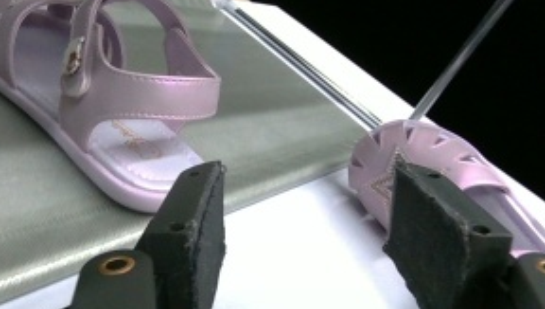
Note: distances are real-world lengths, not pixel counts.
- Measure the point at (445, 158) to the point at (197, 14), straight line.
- 0.291 m
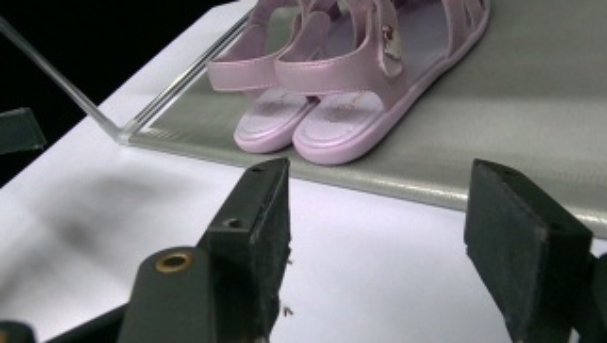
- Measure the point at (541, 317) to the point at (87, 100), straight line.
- 0.413 m
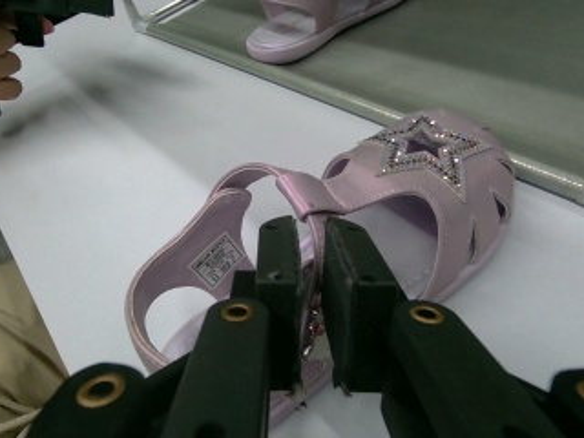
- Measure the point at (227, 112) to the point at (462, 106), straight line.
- 0.156 m
